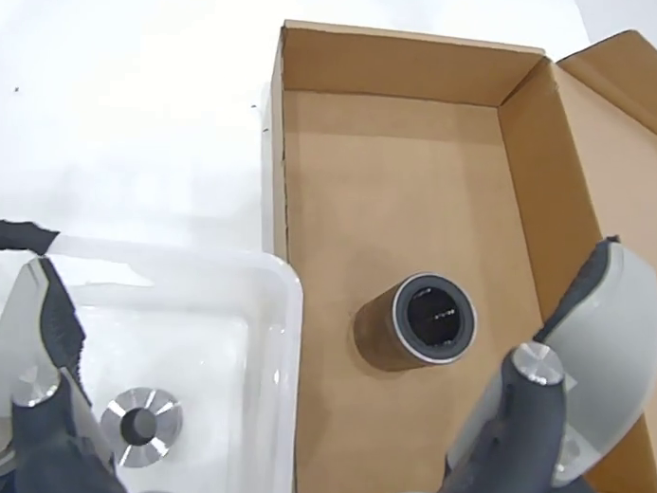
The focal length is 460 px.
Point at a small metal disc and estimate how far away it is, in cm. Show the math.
Position in the image: (143, 423)
Edge pixels: (127, 389), (160, 459)
Span in the image = √((160 − 127)² + (459 − 389)²) = 77 px
True span ≈ 3.8 cm
Distance from the camera = focal length × true span / span in the image = 460 × 3.8 / 77 = 22.7 cm
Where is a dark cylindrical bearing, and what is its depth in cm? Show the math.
Position in the image: (425, 321)
Edge pixels: (392, 287), (437, 364)
Span in the image = √((437 − 392)² + (364 − 287)²) = 89 px
True span ≈ 4.7 cm
Distance from the camera = focal length × true span / span in the image = 460 × 4.7 / 89 = 24.3 cm
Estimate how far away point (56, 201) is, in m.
0.307
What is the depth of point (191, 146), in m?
0.339
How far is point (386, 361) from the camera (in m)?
0.279
